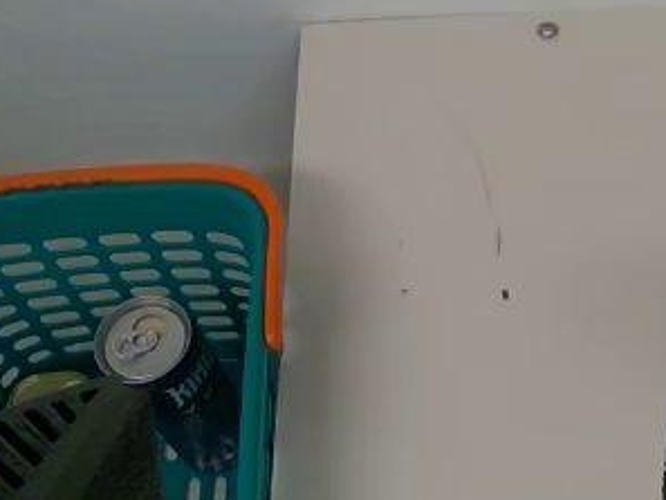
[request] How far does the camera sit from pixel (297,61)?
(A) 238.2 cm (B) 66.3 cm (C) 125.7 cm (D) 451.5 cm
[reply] B
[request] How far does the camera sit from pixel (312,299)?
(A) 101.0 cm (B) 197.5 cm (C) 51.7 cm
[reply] C
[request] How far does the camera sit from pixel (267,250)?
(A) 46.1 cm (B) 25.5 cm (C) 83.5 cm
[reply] A
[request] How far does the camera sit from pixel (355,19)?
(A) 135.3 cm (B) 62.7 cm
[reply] B
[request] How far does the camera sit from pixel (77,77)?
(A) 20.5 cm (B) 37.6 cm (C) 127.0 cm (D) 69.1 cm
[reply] D
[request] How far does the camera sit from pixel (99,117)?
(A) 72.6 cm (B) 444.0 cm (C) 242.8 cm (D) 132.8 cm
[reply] A
